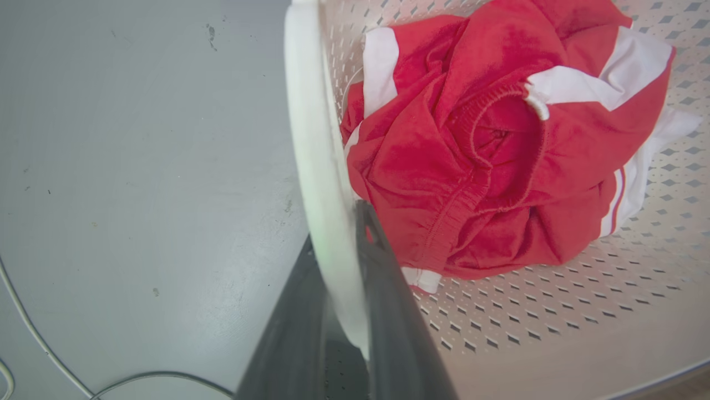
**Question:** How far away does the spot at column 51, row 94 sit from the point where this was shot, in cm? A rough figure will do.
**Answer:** 39

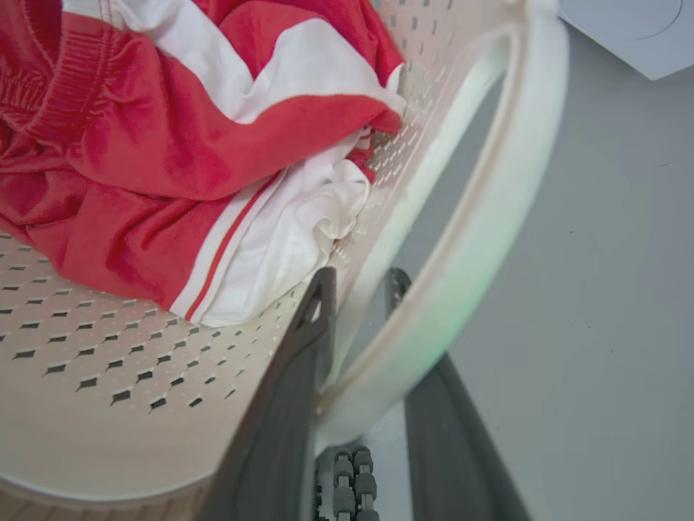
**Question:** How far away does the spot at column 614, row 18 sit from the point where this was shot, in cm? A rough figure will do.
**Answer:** 36

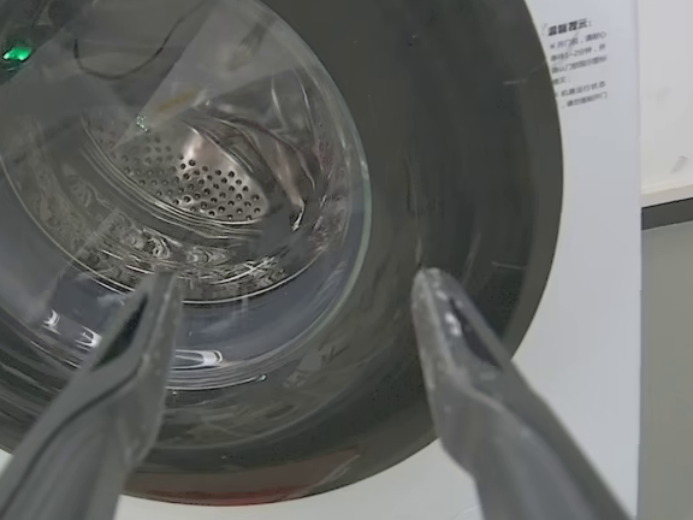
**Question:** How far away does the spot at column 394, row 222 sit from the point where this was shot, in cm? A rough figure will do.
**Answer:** 36

